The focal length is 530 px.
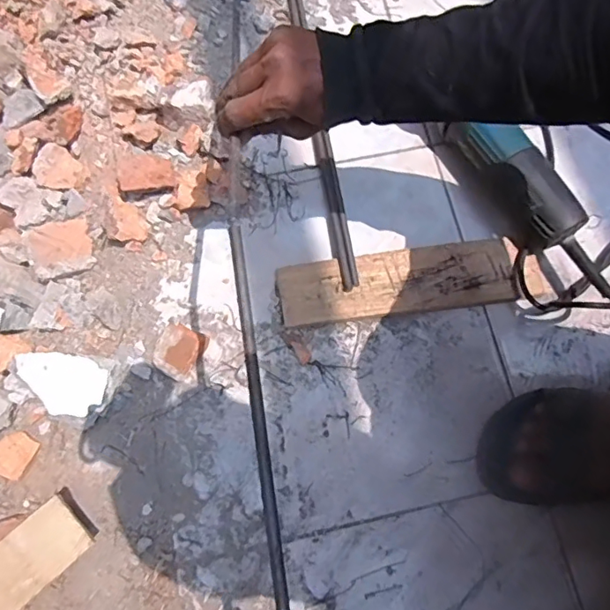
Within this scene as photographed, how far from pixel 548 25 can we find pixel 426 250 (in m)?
0.28

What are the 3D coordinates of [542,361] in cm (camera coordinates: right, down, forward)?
(25.8, 6.2, 57.7)

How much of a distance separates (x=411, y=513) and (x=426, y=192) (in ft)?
1.18

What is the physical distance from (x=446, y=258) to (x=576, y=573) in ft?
1.10

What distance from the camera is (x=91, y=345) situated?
1.920 feet

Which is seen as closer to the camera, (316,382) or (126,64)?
(316,382)

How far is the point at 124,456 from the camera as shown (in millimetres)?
542

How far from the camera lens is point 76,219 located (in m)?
0.60

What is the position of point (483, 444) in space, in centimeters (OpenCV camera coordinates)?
(18.3, 14.3, 54.4)

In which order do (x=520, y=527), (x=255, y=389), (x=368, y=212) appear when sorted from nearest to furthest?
(x=255, y=389) < (x=520, y=527) < (x=368, y=212)

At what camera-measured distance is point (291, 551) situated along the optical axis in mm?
520

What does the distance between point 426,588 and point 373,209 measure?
1.327ft

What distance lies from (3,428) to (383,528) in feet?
1.38

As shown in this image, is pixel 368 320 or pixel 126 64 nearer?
pixel 368 320

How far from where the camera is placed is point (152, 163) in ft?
1.96

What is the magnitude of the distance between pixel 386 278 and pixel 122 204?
0.31m

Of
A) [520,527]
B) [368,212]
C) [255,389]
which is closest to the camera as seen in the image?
[255,389]

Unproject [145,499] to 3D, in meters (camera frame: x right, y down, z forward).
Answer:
(-0.160, 0.195, 0.533)

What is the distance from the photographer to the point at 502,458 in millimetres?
533

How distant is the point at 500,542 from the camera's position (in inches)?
20.49

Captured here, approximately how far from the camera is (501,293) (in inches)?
23.08

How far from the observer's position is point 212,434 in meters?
0.55

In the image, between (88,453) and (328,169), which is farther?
(328,169)
